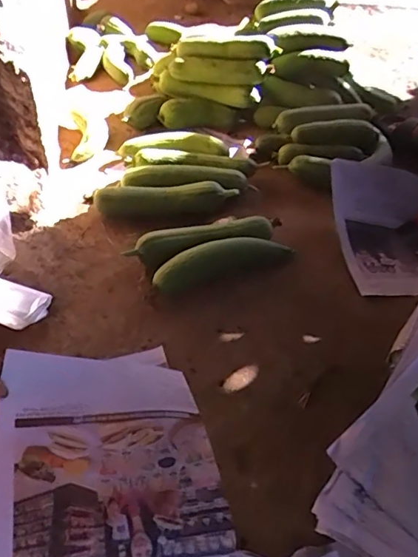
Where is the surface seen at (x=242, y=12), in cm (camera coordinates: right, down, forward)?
(10.7, -85.3, 159.4)

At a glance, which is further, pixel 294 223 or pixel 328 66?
pixel 328 66

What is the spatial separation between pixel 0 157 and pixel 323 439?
62.9 cm

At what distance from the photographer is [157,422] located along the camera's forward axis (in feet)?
1.655

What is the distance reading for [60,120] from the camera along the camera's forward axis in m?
1.032

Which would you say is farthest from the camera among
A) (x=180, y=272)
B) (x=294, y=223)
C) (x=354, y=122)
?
(x=354, y=122)

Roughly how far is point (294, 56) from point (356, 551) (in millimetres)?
939

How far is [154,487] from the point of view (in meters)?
0.452

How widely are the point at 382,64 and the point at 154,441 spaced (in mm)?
1353

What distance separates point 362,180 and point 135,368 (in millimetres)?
537

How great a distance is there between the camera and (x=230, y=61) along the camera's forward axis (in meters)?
0.993

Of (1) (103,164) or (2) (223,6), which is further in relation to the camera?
(2) (223,6)

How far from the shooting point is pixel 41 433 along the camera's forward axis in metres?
0.459

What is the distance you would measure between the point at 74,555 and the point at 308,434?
286 millimetres

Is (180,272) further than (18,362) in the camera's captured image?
Yes

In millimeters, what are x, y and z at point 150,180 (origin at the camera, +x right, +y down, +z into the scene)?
(-100, -167, 852)

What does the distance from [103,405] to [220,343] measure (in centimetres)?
20.6

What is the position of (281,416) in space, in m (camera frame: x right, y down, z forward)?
(0.085, 0.163, 0.598)

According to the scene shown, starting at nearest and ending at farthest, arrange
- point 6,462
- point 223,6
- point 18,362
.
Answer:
point 6,462 → point 18,362 → point 223,6

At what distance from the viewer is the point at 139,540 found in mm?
418

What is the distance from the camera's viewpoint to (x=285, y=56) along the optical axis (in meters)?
1.057

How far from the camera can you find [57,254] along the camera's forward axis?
0.773 metres

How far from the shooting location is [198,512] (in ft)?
1.466
